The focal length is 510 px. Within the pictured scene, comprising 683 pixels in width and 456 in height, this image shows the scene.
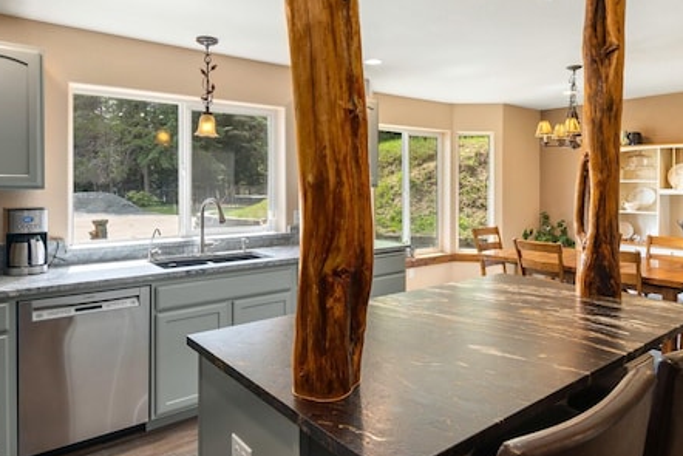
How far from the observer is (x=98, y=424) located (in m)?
2.82

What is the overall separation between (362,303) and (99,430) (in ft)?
7.34

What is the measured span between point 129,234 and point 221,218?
0.62m

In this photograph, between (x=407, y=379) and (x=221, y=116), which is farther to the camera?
(x=221, y=116)

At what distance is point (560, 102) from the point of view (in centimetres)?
566

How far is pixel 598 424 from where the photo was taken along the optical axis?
0.83m

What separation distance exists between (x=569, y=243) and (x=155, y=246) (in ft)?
14.6

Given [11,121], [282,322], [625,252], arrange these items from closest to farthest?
[282,322]
[11,121]
[625,252]

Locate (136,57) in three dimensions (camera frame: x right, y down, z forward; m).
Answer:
(-1.36, -1.14, 3.48)

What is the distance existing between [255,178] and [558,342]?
3010mm

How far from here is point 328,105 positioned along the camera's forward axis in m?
1.16

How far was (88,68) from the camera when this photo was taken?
3.29 metres

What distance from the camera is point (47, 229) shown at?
3114 mm

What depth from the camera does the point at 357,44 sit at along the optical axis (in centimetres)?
119

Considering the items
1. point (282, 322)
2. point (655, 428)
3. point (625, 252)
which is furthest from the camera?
point (625, 252)

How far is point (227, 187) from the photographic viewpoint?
13.2ft

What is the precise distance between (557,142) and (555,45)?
1012mm

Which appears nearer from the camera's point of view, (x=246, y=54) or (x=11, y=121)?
(x=11, y=121)

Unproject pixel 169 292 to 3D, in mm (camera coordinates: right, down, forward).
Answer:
(-973, 367, 2982)

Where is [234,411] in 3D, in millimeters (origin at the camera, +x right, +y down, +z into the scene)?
(-302, 523, 1489)

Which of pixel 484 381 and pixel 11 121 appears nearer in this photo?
pixel 484 381

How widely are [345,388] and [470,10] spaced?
92.7 inches

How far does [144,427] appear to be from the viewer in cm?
303
